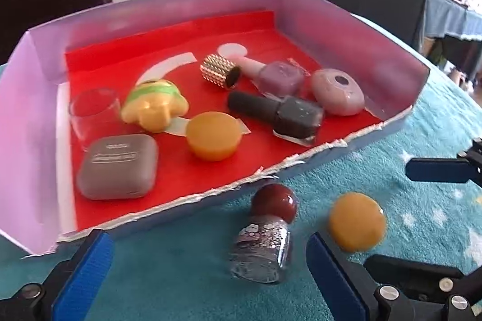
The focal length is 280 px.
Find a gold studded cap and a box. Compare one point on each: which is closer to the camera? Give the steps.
Gold studded cap: at (219, 72), depth ≈ 22.9 cm
Box: at (2, 123), depth ≈ 14.1 cm
Compare the depths: 14.1 < 22.9
Closer: box
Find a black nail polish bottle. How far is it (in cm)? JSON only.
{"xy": [277, 112], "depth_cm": 19.2}
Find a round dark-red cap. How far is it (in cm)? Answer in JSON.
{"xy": [274, 201], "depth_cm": 14.2}
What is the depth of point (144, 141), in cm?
17.2
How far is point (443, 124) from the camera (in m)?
0.215
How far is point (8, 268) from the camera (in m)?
0.132
